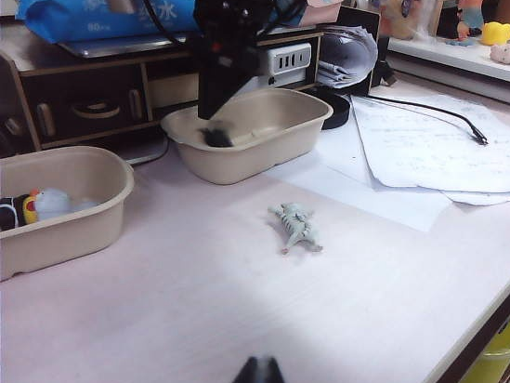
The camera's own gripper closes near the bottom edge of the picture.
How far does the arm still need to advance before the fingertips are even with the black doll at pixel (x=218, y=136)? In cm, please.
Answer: The black doll at pixel (x=218, y=136) is 39.8 cm ahead.
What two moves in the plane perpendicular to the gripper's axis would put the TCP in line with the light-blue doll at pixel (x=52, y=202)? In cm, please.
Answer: The sideways and vertical offset from the gripper's axis to the light-blue doll at pixel (x=52, y=202) is 18.3 cm left and 7.5 cm down.
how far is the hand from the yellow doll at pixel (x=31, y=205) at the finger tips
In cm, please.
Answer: 29.6 cm in a straight line.
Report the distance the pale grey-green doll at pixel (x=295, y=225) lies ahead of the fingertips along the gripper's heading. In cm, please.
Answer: 23.4 cm or so.
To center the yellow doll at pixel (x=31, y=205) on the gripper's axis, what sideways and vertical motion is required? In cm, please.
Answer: To line the gripper up with the yellow doll at pixel (x=31, y=205) in its own frame, it should move 19.6 cm left and 7.5 cm down.
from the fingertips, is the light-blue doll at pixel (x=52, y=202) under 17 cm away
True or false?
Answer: False.
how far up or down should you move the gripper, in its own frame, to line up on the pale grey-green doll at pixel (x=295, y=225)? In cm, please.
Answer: For the arm to point straight at the pale grey-green doll at pixel (x=295, y=225), its up/down shift in the gripper's frame is 10.7 cm down.
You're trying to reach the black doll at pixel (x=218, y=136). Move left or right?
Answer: Pretty sure it's left.
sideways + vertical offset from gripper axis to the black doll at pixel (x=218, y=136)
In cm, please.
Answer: To center the black doll at pixel (x=218, y=136) on the tool axis, the gripper moves 9.4 cm left and 8.9 cm down.
